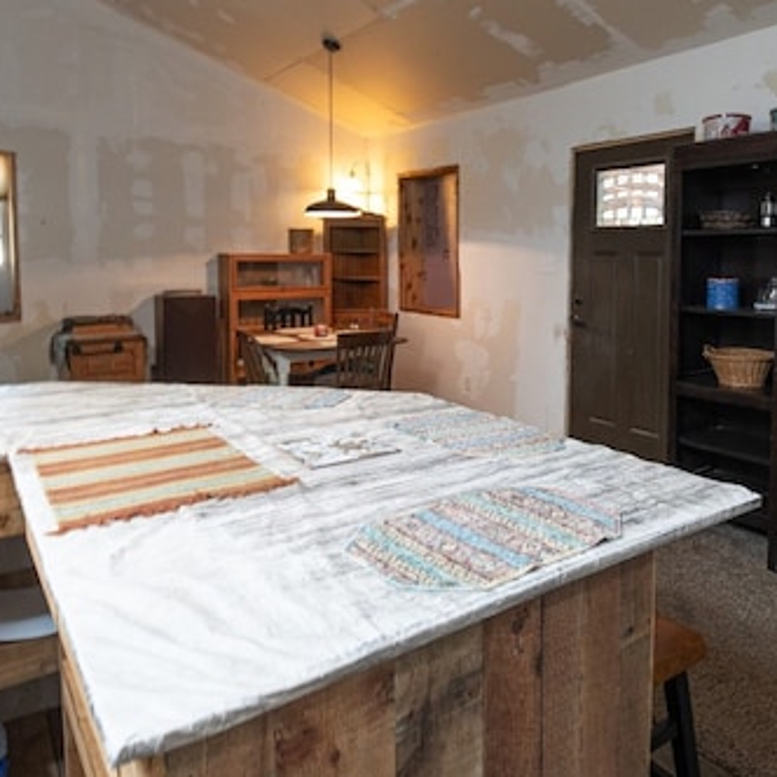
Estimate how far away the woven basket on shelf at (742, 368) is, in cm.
309.6
